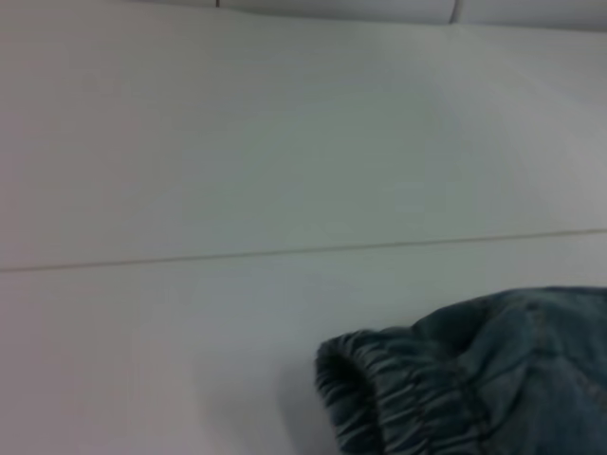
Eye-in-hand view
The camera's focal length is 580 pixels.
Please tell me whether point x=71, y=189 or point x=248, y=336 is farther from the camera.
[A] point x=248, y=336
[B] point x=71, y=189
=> B
